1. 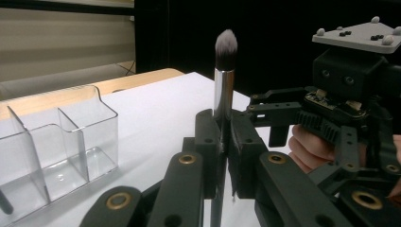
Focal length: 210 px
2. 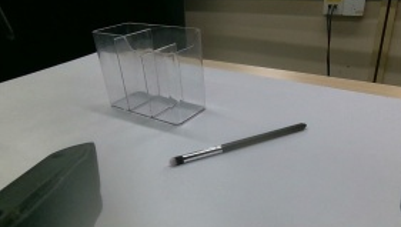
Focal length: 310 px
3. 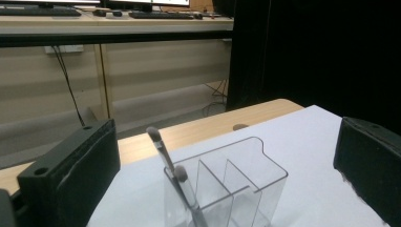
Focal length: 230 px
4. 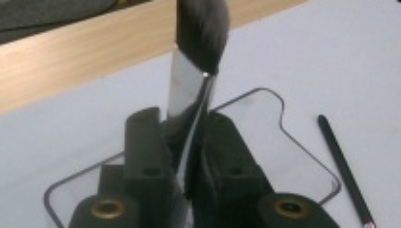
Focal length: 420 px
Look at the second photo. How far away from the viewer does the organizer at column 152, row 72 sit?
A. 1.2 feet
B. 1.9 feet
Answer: A. 1.2 feet
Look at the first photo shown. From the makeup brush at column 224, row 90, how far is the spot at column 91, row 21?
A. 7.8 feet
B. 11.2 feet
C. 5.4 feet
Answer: C. 5.4 feet
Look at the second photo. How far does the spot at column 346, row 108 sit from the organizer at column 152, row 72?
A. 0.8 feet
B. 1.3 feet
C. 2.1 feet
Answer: A. 0.8 feet
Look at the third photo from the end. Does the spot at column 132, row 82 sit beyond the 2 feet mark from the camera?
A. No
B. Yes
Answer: A. No
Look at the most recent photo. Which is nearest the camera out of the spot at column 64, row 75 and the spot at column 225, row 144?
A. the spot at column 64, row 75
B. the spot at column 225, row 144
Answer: B. the spot at column 225, row 144
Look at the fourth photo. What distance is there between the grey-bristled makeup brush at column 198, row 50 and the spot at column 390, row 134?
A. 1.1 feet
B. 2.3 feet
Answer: A. 1.1 feet
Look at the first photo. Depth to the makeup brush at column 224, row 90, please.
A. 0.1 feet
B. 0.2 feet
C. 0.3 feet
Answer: C. 0.3 feet
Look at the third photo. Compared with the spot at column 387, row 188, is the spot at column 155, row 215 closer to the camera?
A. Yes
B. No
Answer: B. No
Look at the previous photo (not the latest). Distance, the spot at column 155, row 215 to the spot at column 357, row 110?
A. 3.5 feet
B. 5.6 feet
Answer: A. 3.5 feet
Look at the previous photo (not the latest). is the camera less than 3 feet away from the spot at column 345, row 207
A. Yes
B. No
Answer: A. Yes
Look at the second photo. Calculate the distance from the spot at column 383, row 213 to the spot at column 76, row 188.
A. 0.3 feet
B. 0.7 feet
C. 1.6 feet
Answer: B. 0.7 feet
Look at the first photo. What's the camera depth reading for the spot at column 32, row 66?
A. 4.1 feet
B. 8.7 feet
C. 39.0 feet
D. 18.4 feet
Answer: A. 4.1 feet
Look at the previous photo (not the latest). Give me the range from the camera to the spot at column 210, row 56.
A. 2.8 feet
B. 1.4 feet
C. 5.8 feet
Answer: C. 5.8 feet
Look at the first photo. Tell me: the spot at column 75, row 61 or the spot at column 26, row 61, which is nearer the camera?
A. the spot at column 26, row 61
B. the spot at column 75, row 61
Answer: A. the spot at column 26, row 61
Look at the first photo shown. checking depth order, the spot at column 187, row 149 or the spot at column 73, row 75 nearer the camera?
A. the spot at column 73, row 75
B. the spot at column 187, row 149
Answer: B. the spot at column 187, row 149
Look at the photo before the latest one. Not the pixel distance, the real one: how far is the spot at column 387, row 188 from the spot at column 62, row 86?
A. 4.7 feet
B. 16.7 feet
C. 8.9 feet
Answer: A. 4.7 feet
